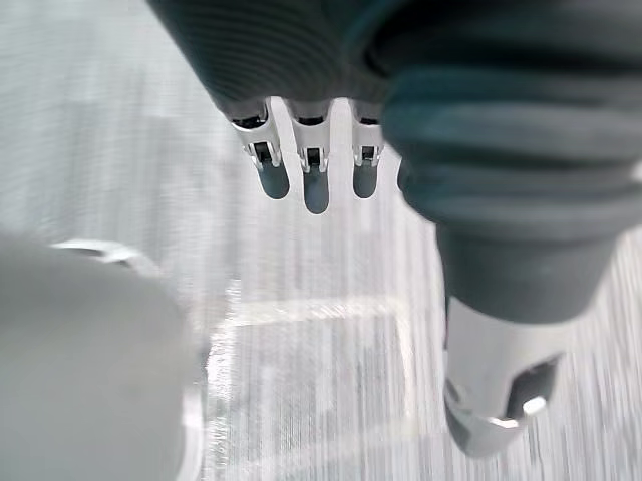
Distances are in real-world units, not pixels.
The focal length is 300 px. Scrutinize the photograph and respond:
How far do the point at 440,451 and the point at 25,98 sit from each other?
995 mm

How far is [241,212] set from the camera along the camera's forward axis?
21.30 inches

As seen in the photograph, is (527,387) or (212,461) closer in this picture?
(527,387)

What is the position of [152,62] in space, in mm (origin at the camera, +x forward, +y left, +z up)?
(503, 296, 310)

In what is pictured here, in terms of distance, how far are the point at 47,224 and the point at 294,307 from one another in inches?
15.12

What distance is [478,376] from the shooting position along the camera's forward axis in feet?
0.217

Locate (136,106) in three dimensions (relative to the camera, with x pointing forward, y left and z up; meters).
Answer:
(0.486, 0.312, 0.229)

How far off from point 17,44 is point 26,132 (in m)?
0.136

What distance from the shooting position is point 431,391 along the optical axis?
69.5 cm

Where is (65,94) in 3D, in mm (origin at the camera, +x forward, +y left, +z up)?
(445, 394, 229)

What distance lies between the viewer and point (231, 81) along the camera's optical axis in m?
0.063

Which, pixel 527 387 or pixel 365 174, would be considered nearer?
pixel 527 387

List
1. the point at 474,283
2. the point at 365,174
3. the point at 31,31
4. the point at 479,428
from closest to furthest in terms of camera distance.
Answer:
the point at 474,283 < the point at 479,428 < the point at 365,174 < the point at 31,31

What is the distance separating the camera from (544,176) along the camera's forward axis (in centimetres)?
4.3

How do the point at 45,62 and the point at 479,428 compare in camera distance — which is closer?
the point at 479,428

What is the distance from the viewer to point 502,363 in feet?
0.201

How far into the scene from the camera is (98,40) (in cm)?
47.2

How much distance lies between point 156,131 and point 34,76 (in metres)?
0.170

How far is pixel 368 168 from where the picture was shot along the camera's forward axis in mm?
149

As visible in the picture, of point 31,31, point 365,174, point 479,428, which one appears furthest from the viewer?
point 31,31

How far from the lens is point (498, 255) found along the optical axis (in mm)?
48

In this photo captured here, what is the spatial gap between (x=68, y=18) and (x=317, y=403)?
29.76 inches

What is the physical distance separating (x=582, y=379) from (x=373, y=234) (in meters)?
0.918
